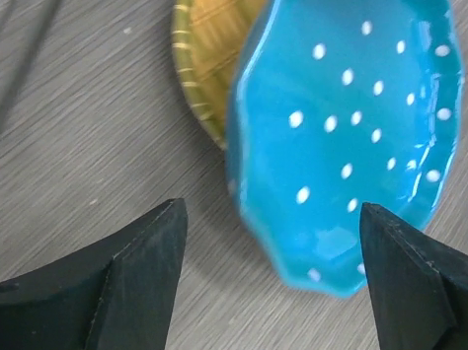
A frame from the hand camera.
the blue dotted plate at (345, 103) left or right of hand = right
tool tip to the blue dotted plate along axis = 9.7cm
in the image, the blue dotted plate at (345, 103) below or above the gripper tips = above
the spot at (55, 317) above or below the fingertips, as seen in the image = below
